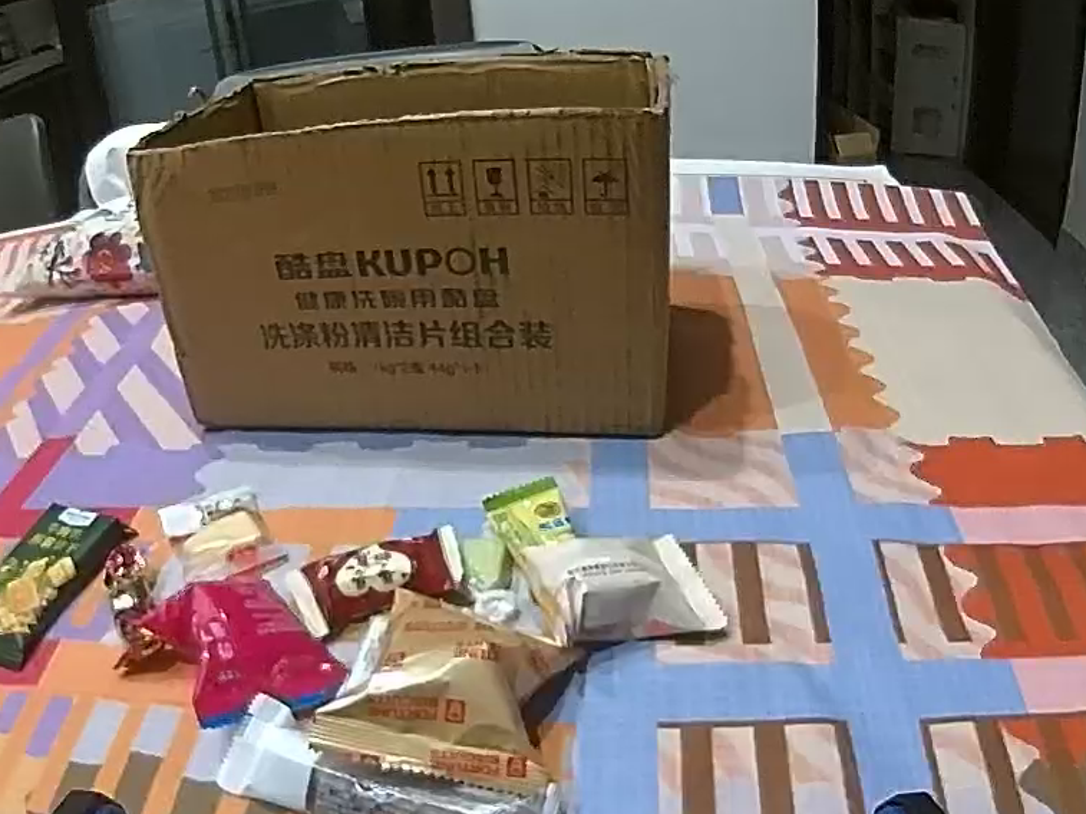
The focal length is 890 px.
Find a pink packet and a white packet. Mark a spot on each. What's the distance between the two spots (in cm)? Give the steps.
Pink packet: pixel (234, 623), depth ≈ 28.8 cm
White packet: pixel (600, 590), depth ≈ 28.7 cm
Difference in the image plane ≈ 12.3 cm
Depth difference = 28.8 - 28.7 = 0.1 cm
Distance = sqrt(difference in the image plane^2 + depth difference^2) = sqrt(12.3^2 + 0.1^2) = 12.3 cm
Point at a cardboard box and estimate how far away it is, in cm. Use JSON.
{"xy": [441, 247], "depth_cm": 34.8}
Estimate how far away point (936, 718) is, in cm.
26.0
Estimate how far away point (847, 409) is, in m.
0.40
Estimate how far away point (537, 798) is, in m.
0.24
